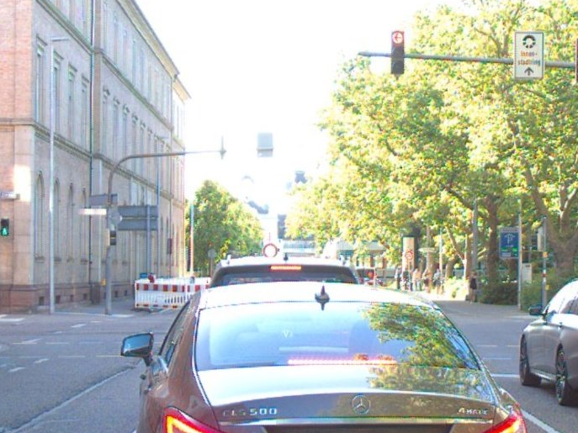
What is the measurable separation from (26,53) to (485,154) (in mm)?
18349

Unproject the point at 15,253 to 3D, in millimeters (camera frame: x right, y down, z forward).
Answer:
(-8881, 1146, 44448)

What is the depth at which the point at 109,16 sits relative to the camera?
60.3m

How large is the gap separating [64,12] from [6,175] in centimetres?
855

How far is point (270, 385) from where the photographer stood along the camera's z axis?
5.61 metres

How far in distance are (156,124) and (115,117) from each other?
15.0 m

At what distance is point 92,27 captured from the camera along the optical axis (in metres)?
56.8

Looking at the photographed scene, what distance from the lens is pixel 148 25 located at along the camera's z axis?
70.5 meters

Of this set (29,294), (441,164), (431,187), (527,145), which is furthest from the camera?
(431,187)

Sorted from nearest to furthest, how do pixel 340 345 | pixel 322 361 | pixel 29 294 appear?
1. pixel 340 345
2. pixel 322 361
3. pixel 29 294

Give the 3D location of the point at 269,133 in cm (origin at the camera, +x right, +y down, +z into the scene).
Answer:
(-68, -280, 4814)

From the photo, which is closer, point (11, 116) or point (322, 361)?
point (322, 361)

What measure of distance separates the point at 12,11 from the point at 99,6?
41.6 feet

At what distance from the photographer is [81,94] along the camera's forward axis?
178 feet

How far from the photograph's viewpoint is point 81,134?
54.3 metres

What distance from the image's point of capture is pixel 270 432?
18.5ft

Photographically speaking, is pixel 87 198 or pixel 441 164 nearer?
pixel 87 198

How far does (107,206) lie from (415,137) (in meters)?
16.5

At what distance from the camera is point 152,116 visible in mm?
76683

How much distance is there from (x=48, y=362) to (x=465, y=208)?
5094 cm

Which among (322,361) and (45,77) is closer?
(322,361)

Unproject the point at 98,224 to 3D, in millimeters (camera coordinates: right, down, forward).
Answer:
(-7937, 338, 56877)

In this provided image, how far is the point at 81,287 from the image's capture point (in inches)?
2110
